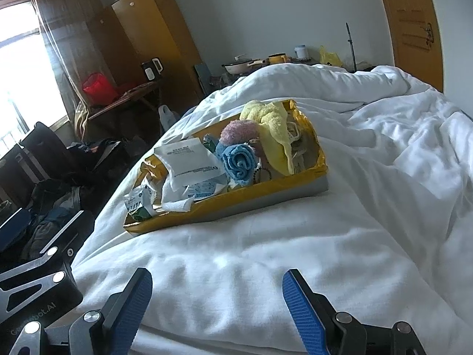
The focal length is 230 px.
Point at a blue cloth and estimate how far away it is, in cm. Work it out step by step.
Position in the image: (239, 159)
Edges: (233, 145), (247, 185)
Size in pixels = √((247 - 233)² + (185 - 145)²) = 42 px
True size ≈ 4.6 cm
Depth = focal length · true size / size in pixels = 230 · 4.6 / 42 = 25.2 cm
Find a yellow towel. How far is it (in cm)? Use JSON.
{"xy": [271, 116], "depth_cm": 24.6}
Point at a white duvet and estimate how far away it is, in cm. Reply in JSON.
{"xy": [408, 235], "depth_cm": 24.2}
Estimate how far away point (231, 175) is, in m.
0.250
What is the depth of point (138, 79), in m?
2.089
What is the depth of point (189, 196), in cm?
28.1
